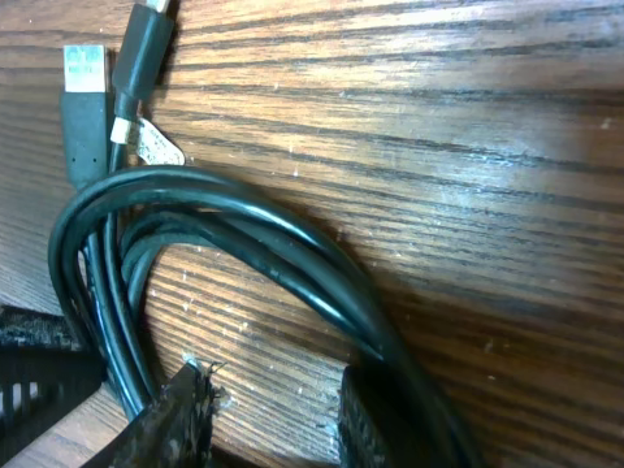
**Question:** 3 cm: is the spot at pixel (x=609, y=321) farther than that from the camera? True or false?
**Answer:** True.

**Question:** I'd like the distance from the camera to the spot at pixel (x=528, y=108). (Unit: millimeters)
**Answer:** It's about 70 mm away.

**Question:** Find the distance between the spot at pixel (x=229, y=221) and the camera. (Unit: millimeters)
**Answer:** Approximately 97 mm.

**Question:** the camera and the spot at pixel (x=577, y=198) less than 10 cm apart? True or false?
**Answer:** True.

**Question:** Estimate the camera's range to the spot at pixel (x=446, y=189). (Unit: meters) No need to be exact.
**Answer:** Roughly 0.08 m.

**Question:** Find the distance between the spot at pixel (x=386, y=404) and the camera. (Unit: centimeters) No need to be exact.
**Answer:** It's roughly 7 cm from the lens.

